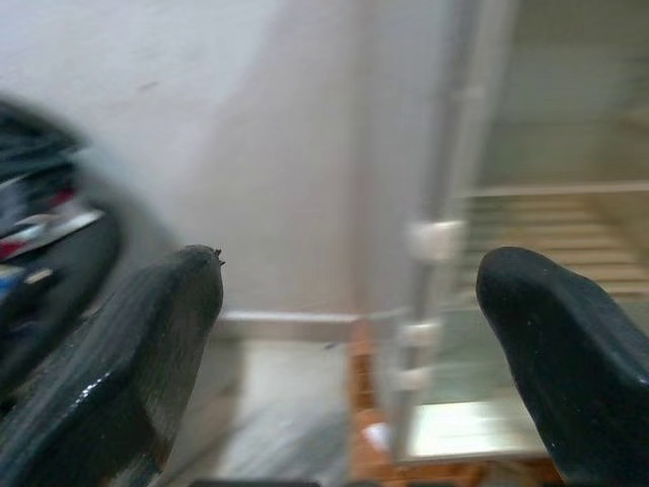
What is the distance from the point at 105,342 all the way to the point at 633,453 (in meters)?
0.079

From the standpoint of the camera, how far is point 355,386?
868 mm

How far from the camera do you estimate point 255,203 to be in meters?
0.885

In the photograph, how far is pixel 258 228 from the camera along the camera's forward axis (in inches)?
36.08

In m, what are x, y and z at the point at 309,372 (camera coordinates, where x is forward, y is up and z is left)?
(1.019, -0.316, 0.047)

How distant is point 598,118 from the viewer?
69.9 centimetres

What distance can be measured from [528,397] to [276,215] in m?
0.834

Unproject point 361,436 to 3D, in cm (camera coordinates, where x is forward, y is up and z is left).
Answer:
(71.4, -33.2, -5.6)

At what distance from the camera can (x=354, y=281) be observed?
3.240ft

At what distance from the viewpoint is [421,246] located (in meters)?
0.380

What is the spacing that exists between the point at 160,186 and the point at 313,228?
0.336 m

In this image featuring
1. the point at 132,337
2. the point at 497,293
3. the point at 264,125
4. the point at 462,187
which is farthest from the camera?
the point at 264,125

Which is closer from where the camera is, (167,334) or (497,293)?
(167,334)

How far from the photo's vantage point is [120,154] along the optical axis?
84.2 centimetres

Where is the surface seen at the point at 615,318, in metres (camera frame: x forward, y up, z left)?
(0.066, -0.012, -0.046)

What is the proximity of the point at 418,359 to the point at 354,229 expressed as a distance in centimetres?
45.9

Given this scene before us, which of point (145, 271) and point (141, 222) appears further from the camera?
point (141, 222)

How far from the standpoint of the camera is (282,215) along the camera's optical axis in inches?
35.34

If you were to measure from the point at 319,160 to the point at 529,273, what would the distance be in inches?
30.53

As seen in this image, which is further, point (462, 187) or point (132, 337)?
point (462, 187)

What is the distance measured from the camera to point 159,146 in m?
0.830

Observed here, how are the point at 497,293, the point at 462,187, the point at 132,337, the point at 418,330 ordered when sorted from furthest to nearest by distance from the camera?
the point at 418,330 > the point at 462,187 > the point at 497,293 > the point at 132,337

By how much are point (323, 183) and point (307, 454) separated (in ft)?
1.855
